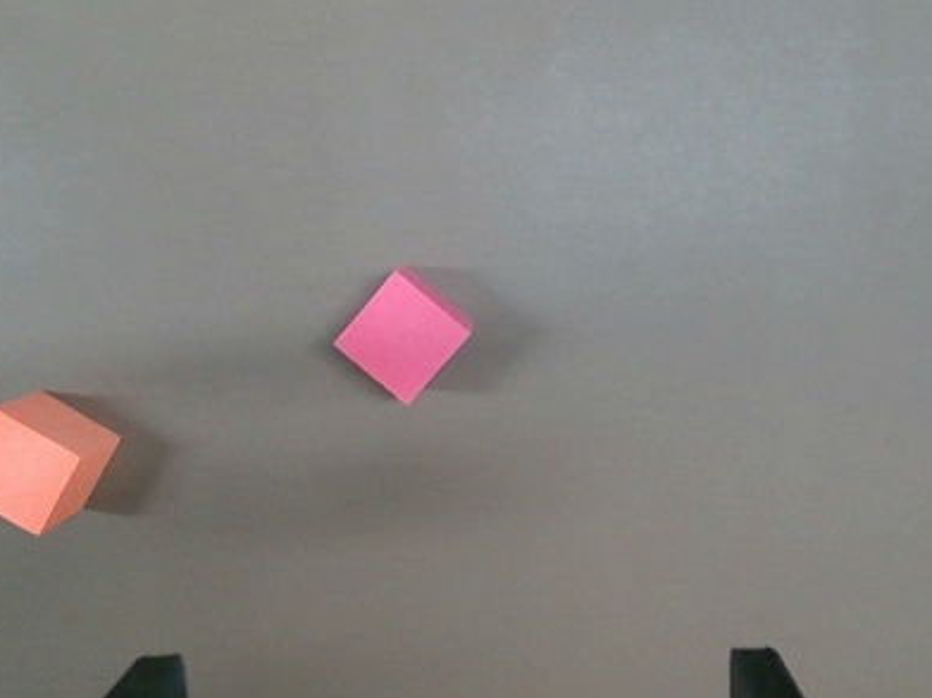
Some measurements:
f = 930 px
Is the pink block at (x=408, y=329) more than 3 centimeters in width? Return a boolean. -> true
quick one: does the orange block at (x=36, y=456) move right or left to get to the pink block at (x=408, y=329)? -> right
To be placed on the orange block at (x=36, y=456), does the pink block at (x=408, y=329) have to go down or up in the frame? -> down
